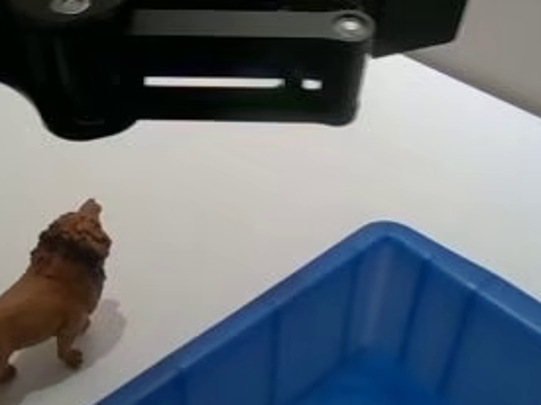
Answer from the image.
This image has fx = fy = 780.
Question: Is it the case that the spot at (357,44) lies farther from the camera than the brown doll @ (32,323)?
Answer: no

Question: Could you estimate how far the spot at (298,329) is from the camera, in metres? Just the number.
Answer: 0.313

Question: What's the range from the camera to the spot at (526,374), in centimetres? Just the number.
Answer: 30.2

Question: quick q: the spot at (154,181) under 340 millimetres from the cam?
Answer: no

